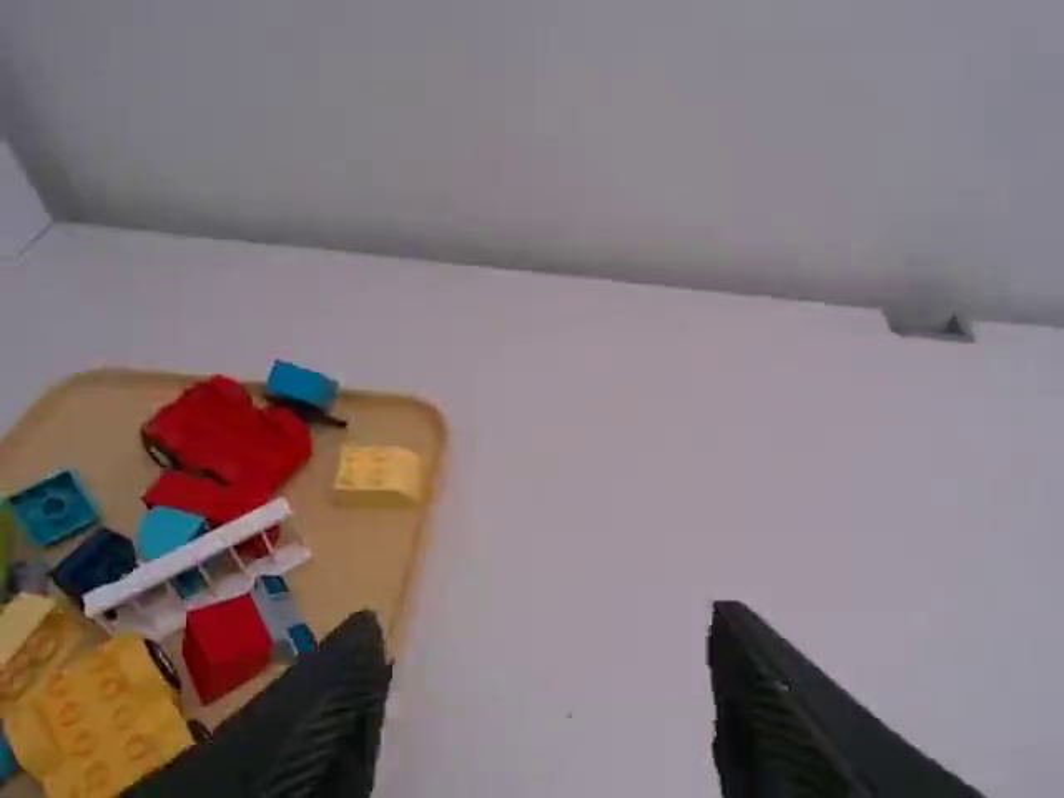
Q1. Would the left-right distance between the yellow wheeled block at pixel (x=105, y=720) and the light yellow brick at pixel (x=379, y=474) start shrinking if the yellow wheeled block at pixel (x=105, y=720) rolled toward the left of the picture?
A: yes
B: no
A1. B

Q2. Pick true or false: the light yellow brick at pixel (x=379, y=474) is to the right of the yellow wheeled block at pixel (x=105, y=720).
A: false
B: true
A2. B

